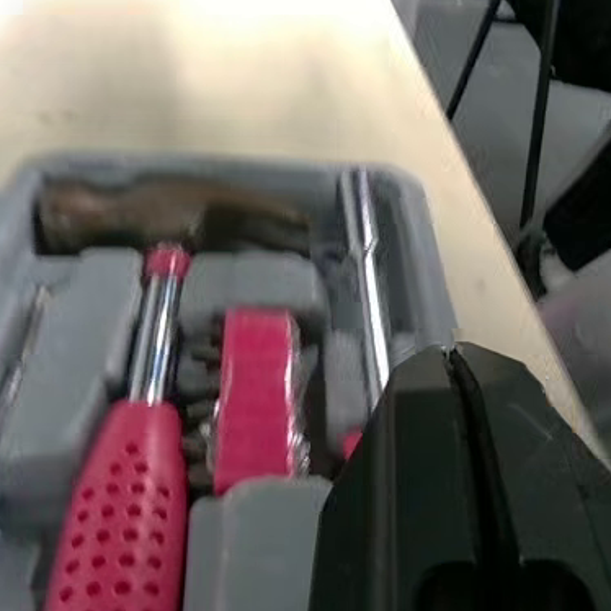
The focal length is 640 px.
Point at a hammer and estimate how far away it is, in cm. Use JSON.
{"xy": [198, 213], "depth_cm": 17.5}
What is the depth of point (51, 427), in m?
0.126
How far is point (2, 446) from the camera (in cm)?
12.2
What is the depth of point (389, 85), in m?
0.260
